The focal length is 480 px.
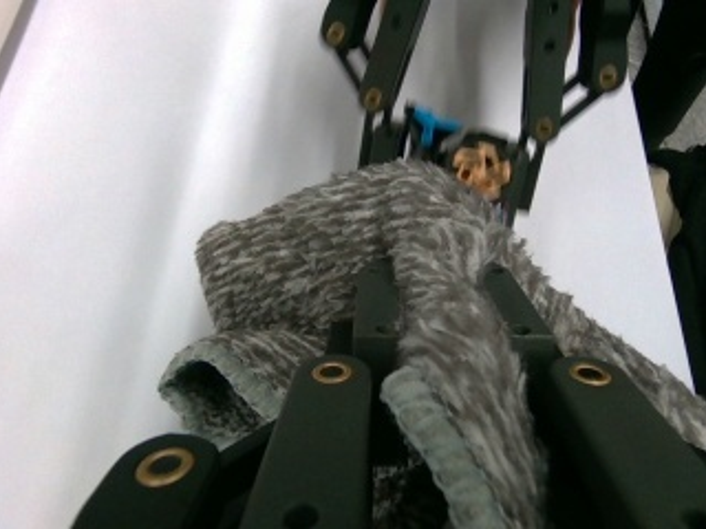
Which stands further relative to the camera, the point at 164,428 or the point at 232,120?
the point at 232,120

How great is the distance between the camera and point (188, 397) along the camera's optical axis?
0.381 feet

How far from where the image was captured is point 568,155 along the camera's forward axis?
215 millimetres

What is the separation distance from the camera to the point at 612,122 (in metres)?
0.22

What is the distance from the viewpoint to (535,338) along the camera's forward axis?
2.98 inches

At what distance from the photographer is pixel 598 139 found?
219mm

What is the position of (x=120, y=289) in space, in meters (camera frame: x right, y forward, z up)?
(-0.087, 0.187, -0.010)

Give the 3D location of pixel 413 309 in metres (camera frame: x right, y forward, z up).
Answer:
(0.010, 0.080, -0.008)

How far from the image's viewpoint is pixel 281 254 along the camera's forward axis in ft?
0.36

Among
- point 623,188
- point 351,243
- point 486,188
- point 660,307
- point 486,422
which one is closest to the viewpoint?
point 486,422

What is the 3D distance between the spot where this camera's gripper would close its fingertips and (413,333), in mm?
38

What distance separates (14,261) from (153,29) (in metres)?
0.12

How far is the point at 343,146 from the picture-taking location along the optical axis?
0.21 meters

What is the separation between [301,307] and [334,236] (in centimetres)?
1.8

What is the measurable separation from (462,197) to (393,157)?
0.06 m

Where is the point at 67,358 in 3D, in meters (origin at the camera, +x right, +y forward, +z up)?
(-0.101, 0.177, -0.033)

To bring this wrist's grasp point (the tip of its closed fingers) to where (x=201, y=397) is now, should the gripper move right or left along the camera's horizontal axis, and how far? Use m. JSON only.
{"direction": "left", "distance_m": 0.054}

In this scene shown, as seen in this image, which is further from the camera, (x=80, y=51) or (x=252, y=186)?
(x=80, y=51)

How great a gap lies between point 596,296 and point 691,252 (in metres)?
0.15

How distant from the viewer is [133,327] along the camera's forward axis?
0.18 m

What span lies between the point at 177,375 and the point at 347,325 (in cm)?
4.2

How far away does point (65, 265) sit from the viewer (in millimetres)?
189

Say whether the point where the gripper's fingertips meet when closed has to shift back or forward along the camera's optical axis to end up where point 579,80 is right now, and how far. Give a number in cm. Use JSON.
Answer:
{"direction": "forward", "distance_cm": 3.0}

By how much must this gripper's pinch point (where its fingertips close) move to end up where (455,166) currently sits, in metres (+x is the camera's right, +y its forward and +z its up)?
(0.011, 0.023, 0.036)

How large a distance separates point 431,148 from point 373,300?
68mm

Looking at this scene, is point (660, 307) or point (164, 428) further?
point (660, 307)

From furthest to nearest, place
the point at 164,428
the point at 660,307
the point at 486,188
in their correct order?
the point at 660,307 → the point at 164,428 → the point at 486,188
